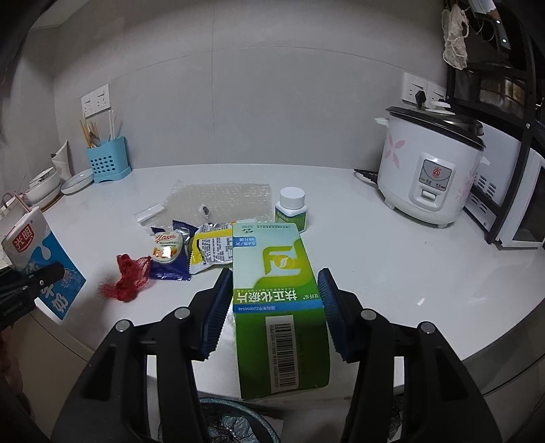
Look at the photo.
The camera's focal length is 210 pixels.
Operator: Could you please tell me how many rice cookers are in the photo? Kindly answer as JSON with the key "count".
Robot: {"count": 1}
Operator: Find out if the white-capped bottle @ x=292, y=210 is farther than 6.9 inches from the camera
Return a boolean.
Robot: true
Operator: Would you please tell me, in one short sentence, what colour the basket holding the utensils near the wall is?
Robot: The basket is blue.
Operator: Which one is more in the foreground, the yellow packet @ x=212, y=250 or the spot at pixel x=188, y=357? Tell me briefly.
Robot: the spot at pixel x=188, y=357
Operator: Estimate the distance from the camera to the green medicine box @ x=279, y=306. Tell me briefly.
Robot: Maybe 3.9 inches.
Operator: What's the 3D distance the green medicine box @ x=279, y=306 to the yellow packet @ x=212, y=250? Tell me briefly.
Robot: Close to 7.2 inches.
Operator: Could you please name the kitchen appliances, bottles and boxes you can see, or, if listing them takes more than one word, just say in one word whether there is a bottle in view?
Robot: Yes
